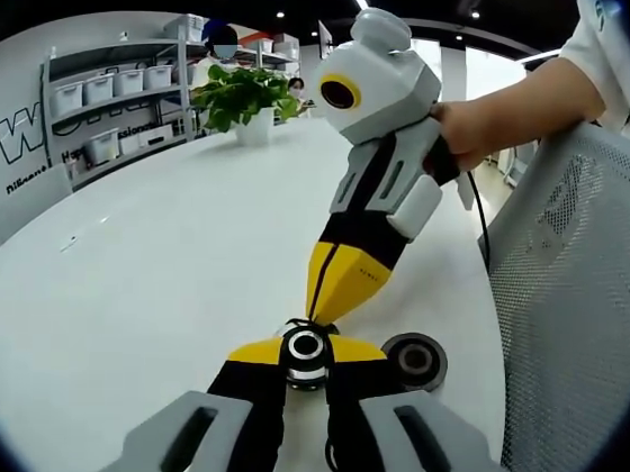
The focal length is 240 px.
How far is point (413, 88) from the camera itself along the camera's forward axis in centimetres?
10.2

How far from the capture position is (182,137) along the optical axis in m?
2.012

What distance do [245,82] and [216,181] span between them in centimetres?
41.7

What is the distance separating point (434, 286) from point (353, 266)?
103mm

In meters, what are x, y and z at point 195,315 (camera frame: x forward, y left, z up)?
(0.162, 0.093, -0.062)

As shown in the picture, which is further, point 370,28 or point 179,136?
point 179,136

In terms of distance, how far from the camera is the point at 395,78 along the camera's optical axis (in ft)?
0.332

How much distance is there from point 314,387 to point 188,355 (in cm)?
8.6

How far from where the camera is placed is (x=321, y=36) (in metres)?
1.462

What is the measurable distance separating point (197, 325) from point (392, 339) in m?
0.135

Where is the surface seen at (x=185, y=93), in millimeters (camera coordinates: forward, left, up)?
(1794, 1291, 1396)

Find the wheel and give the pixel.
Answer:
(306, 352)

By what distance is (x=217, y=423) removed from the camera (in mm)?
43

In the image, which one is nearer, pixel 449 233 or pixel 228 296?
pixel 228 296

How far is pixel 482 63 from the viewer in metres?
3.263

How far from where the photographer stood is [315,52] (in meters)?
4.463

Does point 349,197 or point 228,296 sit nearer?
point 349,197

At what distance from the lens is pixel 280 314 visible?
166mm

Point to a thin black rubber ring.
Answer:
(296, 325)
